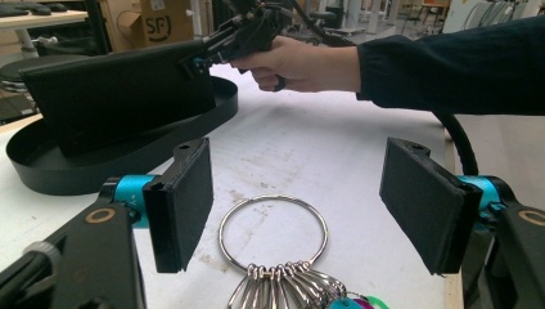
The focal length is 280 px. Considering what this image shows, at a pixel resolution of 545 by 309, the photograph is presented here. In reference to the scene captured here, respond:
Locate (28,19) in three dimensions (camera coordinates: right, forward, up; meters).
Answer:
(-1.034, 1.178, 0.570)

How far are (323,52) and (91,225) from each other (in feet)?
1.167

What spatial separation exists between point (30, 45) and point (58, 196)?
71.17 inches

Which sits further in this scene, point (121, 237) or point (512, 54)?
point (512, 54)

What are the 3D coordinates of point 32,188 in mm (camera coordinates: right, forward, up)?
(-226, 261, -32)

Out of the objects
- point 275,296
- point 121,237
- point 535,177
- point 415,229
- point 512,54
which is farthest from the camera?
point 535,177

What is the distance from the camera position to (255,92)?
1.632 ft

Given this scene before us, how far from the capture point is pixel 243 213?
0.810 feet

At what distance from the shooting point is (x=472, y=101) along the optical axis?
0.339 metres

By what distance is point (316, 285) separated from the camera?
0.179 m

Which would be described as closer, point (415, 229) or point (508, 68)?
point (415, 229)

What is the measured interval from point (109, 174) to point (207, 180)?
0.204 m

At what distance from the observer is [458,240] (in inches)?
2.85

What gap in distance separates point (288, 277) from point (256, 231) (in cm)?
5.3

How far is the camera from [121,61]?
0.305m

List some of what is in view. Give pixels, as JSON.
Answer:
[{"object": "ring", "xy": [273, 234]}]

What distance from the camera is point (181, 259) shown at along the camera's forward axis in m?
0.078

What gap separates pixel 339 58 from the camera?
0.366 m
